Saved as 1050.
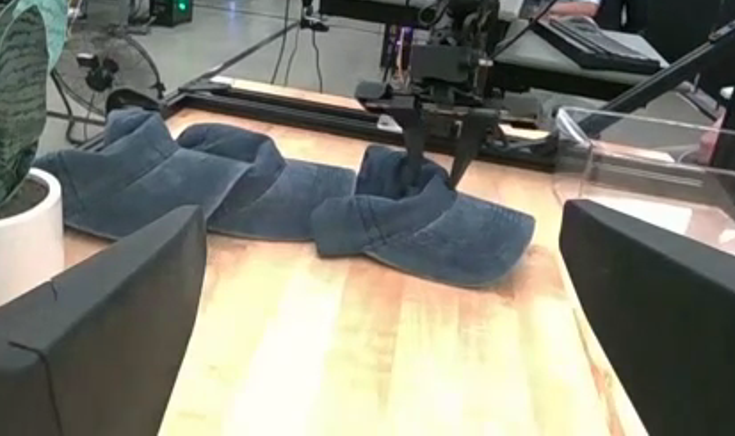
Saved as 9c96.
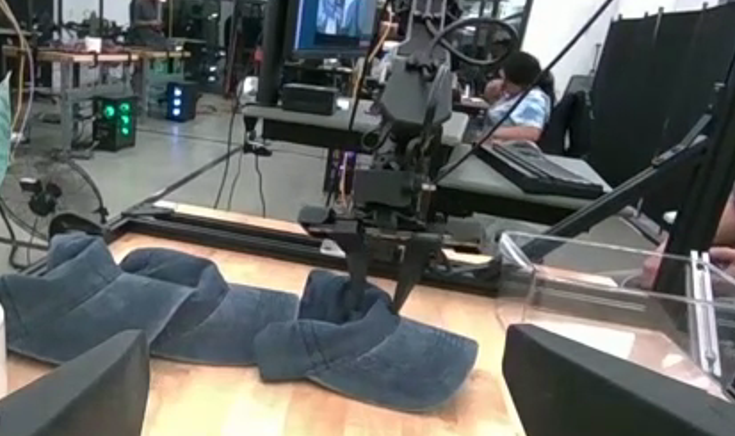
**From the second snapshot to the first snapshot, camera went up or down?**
Down

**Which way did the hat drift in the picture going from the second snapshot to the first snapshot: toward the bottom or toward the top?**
Toward the top

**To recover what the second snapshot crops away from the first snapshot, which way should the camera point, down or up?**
Down

